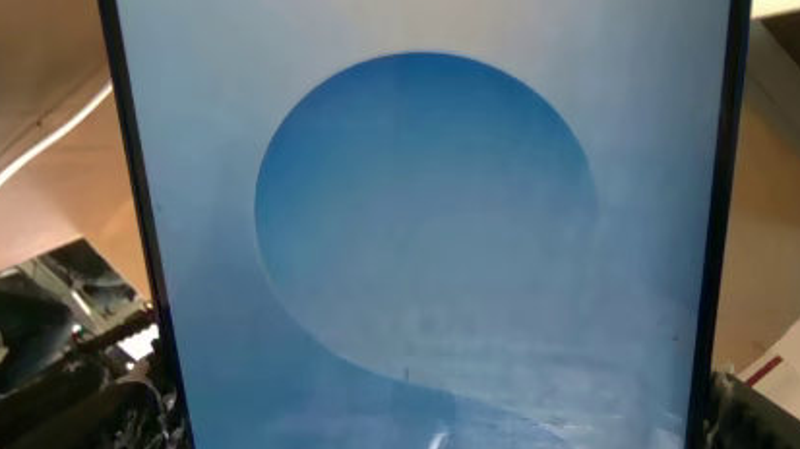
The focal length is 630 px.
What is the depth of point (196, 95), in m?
0.08
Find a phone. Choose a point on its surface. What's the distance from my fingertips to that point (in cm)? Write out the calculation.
Where the fingertips would meet: at (438, 401), depth ≈ 9.5 cm
Phone: at (425, 12), depth ≈ 7.3 cm
Ahead = object depth − fingertip depth = 7.3 − 9.5 = -2.2 cm
Right of the fingertips ≈ -0.1 cm
Down from the fingertips ≈ -5.3 cm
Distance = √(ahead² + right² + down²) = √((-2.2)² + (-0.1)² + (-5.3)²) = 5.7 cm
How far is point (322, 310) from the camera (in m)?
0.09
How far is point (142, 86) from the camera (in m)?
0.08
